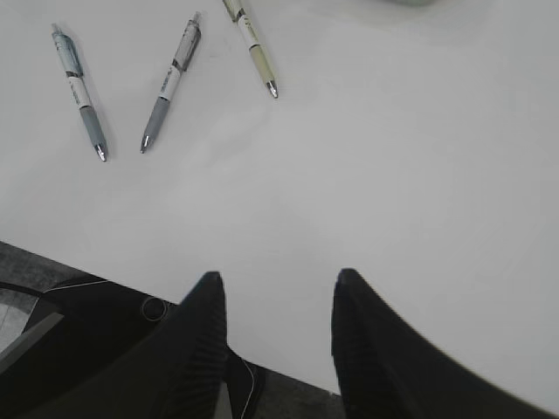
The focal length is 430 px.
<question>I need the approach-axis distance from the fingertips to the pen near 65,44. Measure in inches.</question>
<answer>13.5 inches</answer>
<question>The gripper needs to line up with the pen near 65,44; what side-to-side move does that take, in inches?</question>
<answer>left by 7.7 inches</answer>
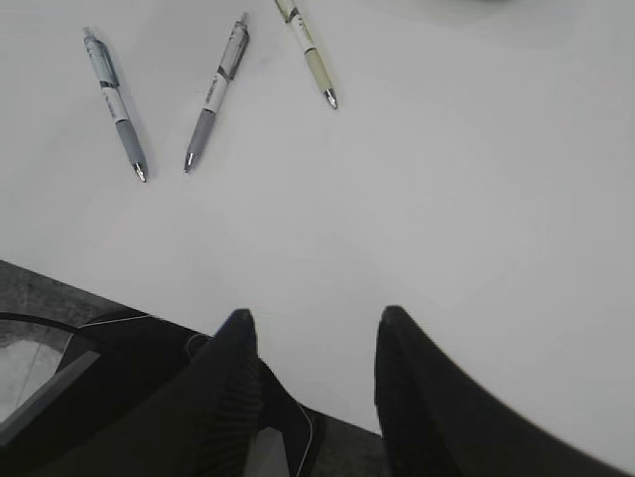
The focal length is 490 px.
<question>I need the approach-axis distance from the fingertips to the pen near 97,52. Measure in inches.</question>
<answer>13.7 inches</answer>
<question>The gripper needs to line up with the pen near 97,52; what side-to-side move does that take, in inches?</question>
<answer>left by 7.0 inches</answer>
